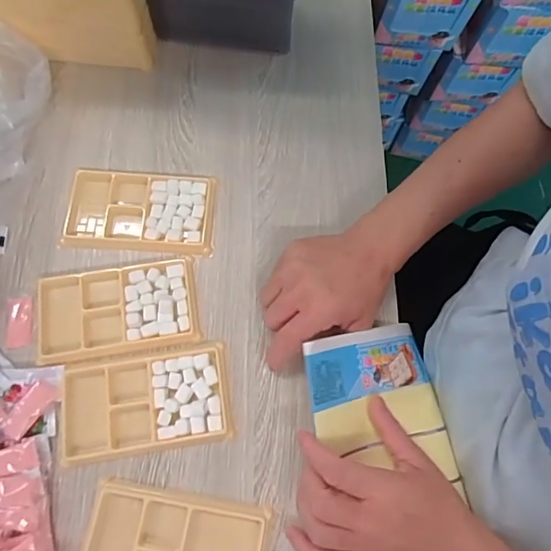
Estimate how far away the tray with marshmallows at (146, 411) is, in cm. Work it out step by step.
Opposite edges: (60, 419), (227, 390)
Actual size ≈ 13.7 cm
Size in pixels = √((227 - 60)² + (419 - 390)²) = 169 px
Focal length ≈ 470 px
Depth = focal length × actual size / size in pixels = 470 × 13.7 / 169 = 38.1 cm
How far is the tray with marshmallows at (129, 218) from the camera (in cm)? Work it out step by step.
Opposite edges: (68, 206), (213, 217)
Actual size ≈ 13.5 cm
Size in pixels = √((213 - 68)² + (217 - 206)²) = 145 px
Depth = focal length × actual size / size in pixels = 470 × 13.5 / 145 = 43.8 cm
